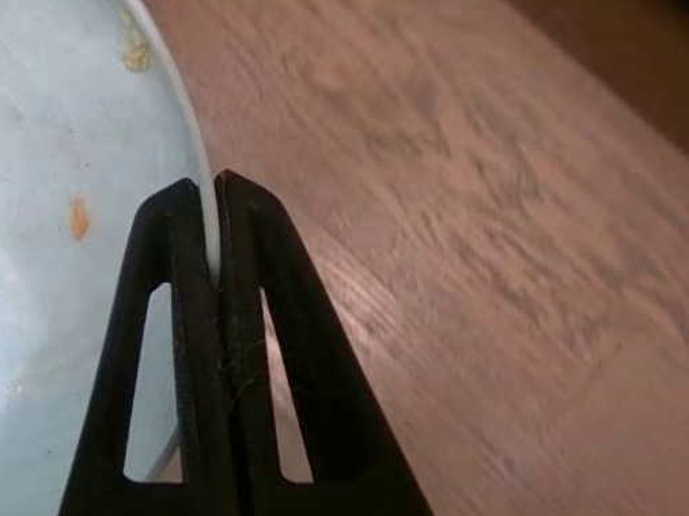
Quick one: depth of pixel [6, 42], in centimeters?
15.4

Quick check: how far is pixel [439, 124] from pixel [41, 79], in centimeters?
69.5

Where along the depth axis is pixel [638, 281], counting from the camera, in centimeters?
84.7

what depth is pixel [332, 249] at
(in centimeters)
77.6

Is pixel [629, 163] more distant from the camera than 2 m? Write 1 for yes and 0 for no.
0

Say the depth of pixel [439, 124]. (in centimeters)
83.2

